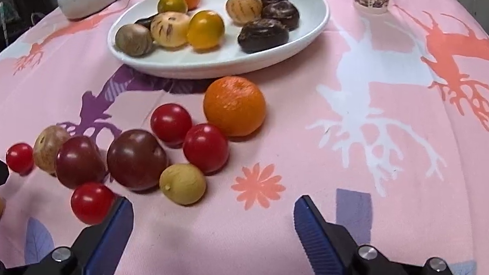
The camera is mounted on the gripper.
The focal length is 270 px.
Q1. If this photo were flipped upside down, would the orange at column 234, row 104 appear below the yellow tomato at column 205, row 33?
A1. no

Q2. If you spun the picture half a turn, which of the yellow tomato at column 205, row 33 or the orange at column 234, row 104 would sit lower in the frame?
A2. the yellow tomato

